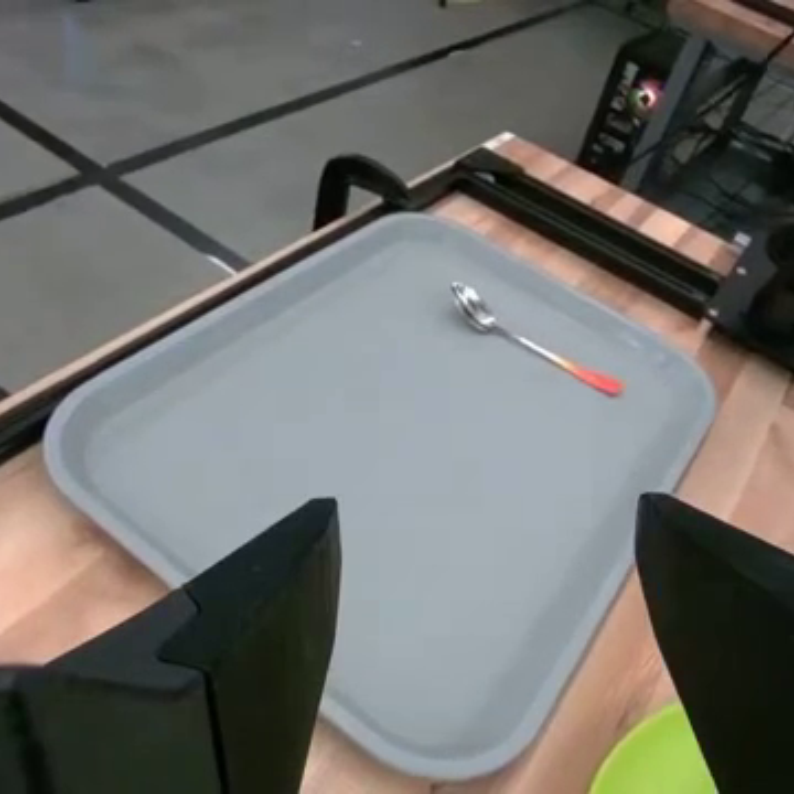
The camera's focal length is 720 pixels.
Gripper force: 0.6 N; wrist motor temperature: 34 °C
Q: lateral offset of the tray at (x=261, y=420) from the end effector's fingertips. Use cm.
left 12.9

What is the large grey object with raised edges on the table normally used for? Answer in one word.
Carrying

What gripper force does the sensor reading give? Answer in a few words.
0.6 N

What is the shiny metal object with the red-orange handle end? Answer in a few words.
A spoon

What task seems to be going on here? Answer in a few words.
Picking up or placing a spoon

